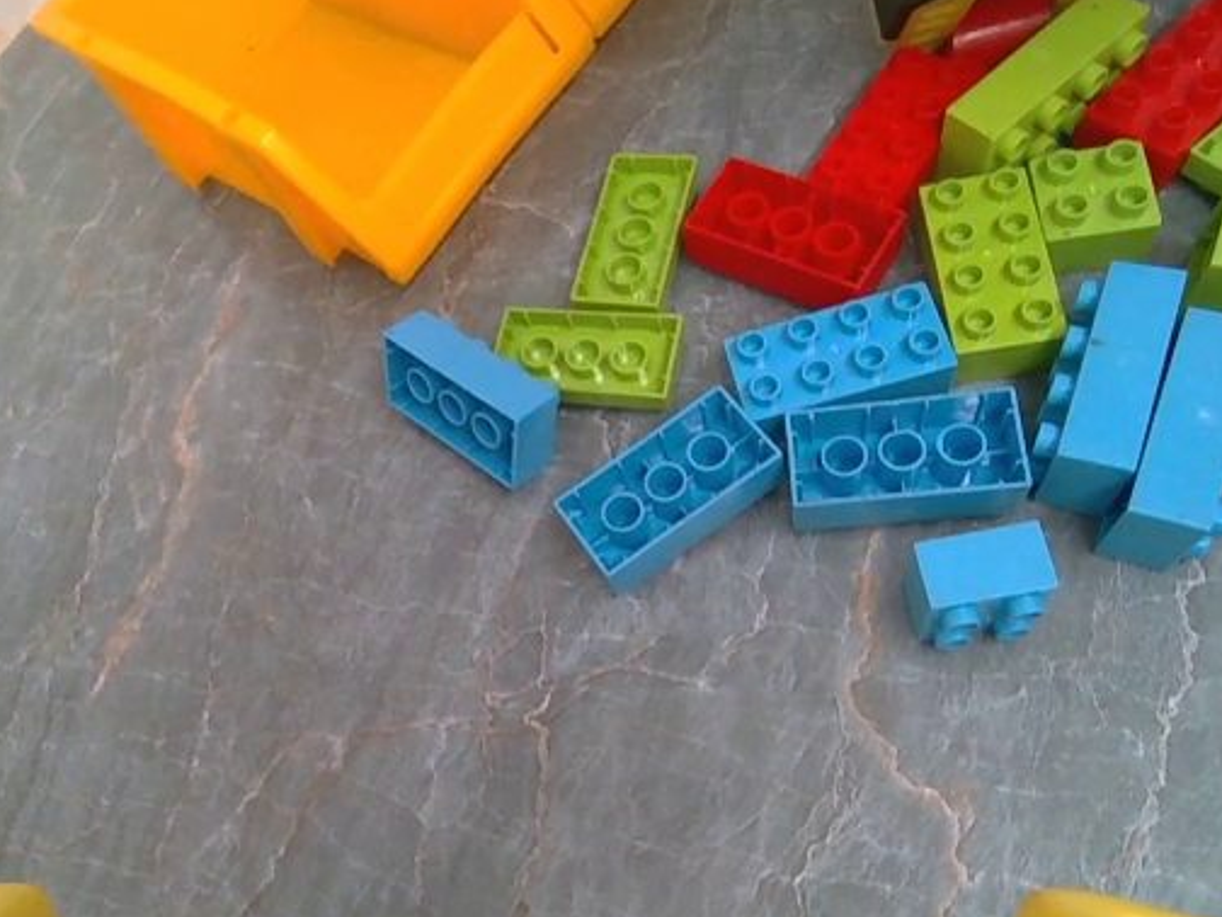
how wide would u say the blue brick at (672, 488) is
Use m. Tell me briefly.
Measured across, the blue brick at (672, 488) comes to 0.035 meters.
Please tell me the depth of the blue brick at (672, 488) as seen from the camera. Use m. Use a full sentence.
The z-distance from the camera to the blue brick at (672, 488) is 0.300 meters.
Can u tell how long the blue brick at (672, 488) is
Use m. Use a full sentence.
In the real world, the longest dimension of the blue brick at (672, 488) is about 0.064 meters.
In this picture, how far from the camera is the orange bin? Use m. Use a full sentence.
The camera sees the orange bin at a depth of 0.410 meters.
